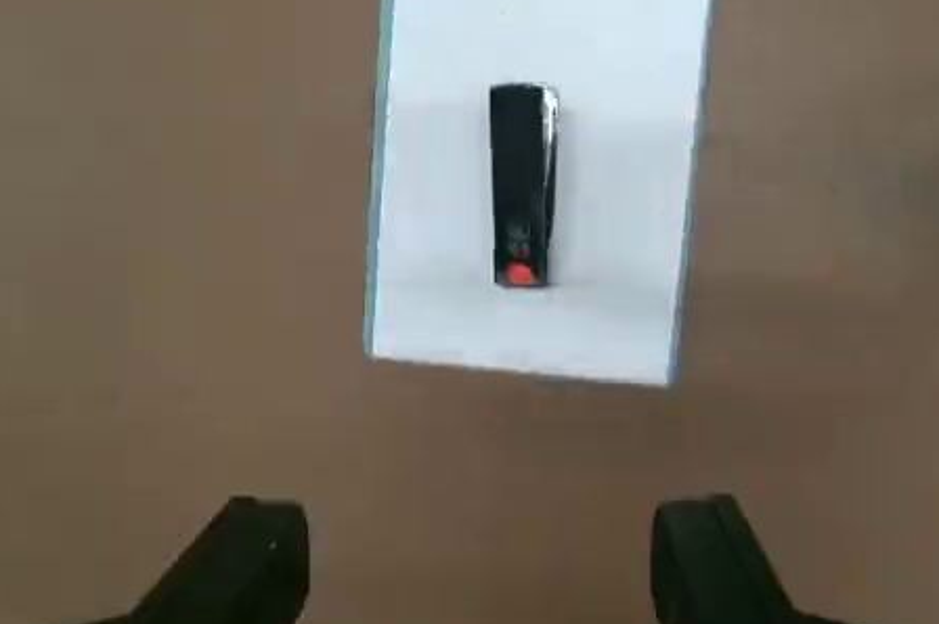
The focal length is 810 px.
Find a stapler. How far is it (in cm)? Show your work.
Pixel: (520, 183)
Endpoints: (522, 84), (522, 285)
Size in pixels = 285 - 84 = 201 px
Physical size ≈ 12.7 cm
Distance = focal length · physical size / size in pixels = 810 · 12.7 / 201 = 51.2 cm
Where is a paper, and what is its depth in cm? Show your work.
Pixel: (445, 250)
Endpoints: (376, 129), (694, 156)
Size in pixels = √((694 - 376)² + (156 - 129)²) = 319 px
Physical size ≈ 21.8 cm
Distance = focal length · physical size / size in pixels = 810 · 21.8 / 319 = 55.4 cm
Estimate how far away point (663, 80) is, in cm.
54.0
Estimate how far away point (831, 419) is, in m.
0.564
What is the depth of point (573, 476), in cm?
58.4
